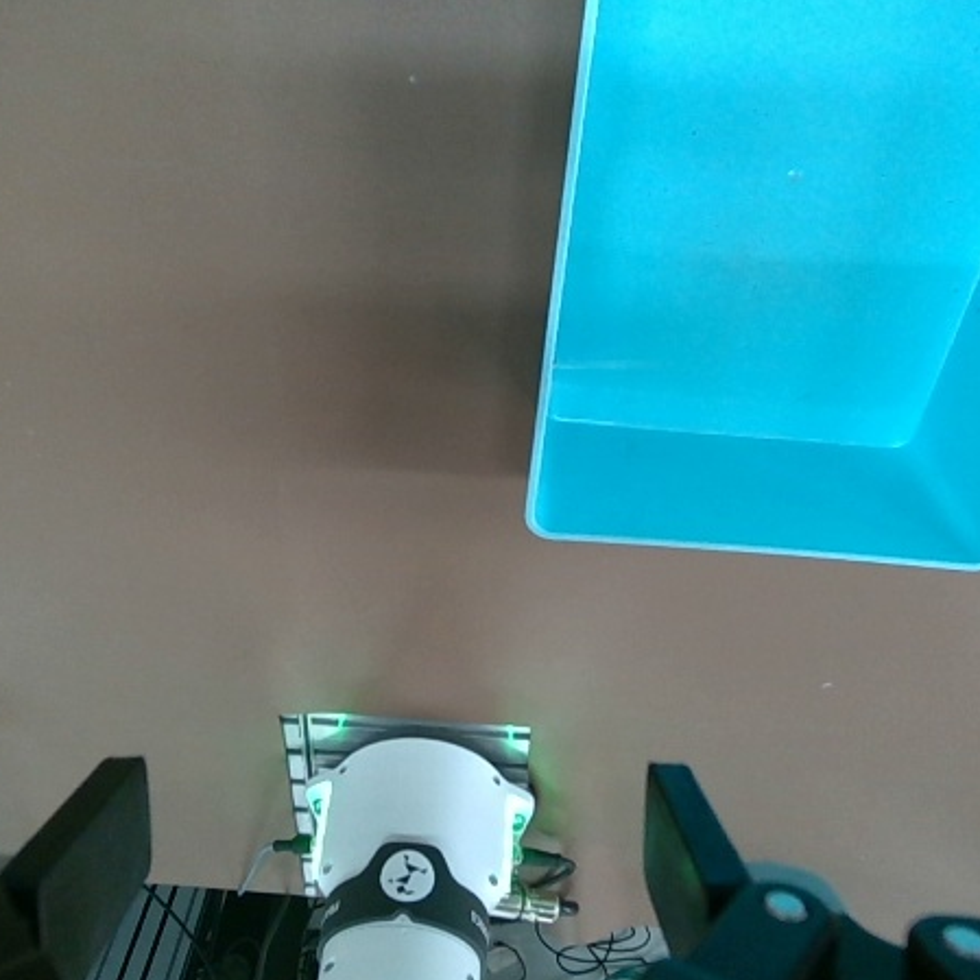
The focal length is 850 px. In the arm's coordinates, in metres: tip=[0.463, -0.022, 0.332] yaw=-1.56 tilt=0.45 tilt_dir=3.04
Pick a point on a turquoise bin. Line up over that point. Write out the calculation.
Turquoise bin: at (856, 234)
Going straight down, the gripper lands at: (468, 251)
Gap right in the image ≈ 0.198 m
Gap up in the image ≈ 0.013 m
Image right, in the arm's axes = (cos(yaw), sin(yaw)) = (cos(-1.56), sin(-1.56)) = (0.011, -1.000)
Image up, in the arm's axes = (-sin(yaw), cos(yaw)) = (1.000, 0.011)
Move = gap right * image right + gap up * image up = 0.198 * (0.011, -1.000) + 0.013 * (1.000, 0.011) = (0.015, -0.198) m
Goal = tip + move = (0.463, -0.022) + (0.015, -0.198) = (0.478, -0.220) m
Distance to move = sqrt(0.015^2 + (-0.198)^2) = 0.199 m
Lined up before the move (within 0.02 m)? 0.199 >= 0.02, so no
